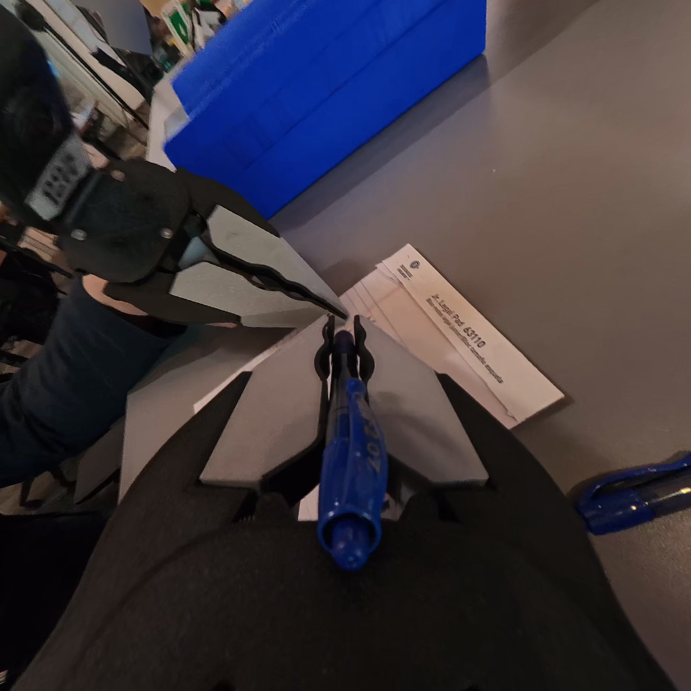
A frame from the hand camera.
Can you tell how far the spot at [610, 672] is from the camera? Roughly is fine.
4 centimetres
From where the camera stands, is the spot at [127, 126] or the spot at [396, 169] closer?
the spot at [396, 169]
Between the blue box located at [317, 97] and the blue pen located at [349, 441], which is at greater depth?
the blue box
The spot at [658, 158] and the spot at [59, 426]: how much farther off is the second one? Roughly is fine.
16 centimetres
